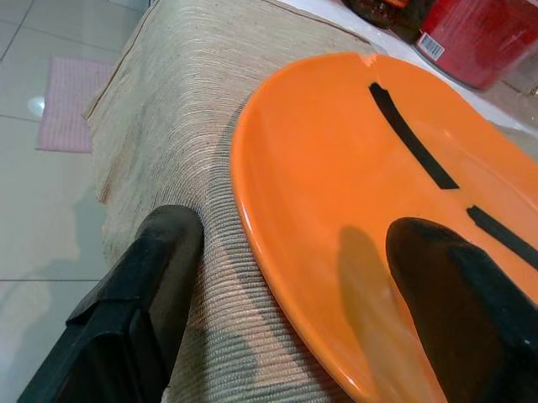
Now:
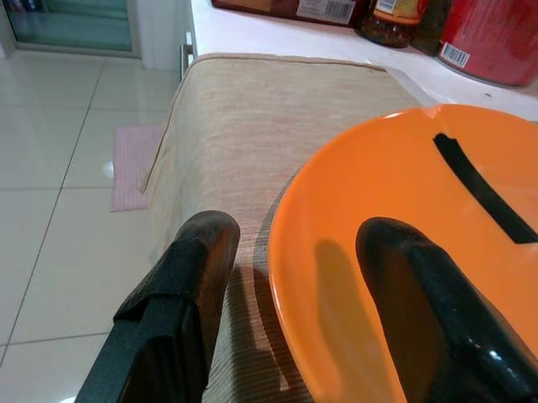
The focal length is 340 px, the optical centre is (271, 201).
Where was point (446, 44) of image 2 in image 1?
[425, 34]
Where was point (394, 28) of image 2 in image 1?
[381, 6]
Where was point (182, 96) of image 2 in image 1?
[157, 12]
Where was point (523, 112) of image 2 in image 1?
[480, 112]
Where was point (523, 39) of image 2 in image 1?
[492, 44]
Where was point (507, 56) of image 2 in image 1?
[475, 58]
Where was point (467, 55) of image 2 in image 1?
[442, 49]
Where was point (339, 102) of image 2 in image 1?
hidden
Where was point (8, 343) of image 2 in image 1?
out of view
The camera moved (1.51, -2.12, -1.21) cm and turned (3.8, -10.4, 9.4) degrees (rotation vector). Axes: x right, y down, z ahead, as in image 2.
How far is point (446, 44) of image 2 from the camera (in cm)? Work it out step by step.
In image 1: (425, 34)
Lens distortion: small
Corrected for the turn = (425, 34) rotated by (-3.8, 10.4, -9.4) degrees = (469, 17)
Disparity in y = 17 − 44 = -27 px
Pixels from centre = 17 − 201 = -184 px
Depth = (focal length × move down − pixels from centre × move ahead) / disparity = (340 × (-2.12) − (-184) × (-1.21)) / (-27) = (-720.8 − 222.64) / (-27) = -943.44 / (-27) = 34.9 cm
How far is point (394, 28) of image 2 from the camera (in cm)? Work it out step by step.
In image 1: (381, 6)
Lens distortion: small
Corrected for the turn = (381, 6) rotated by (-3.8, 10.4, -9.4) degrees = (414, 2)
Disparity in y = 2 − 28 = -26 px
Pixels from centre = 2 − 201 = -199 px
Depth = (focal length × move down − pixels from centre × move ahead) / disparity = (340 × (-2.12) − (-199) × (-1.21)) / (-26) = (-720.8 − 240.79) / (-26) = -961.59 / (-26) = 37.0 cm
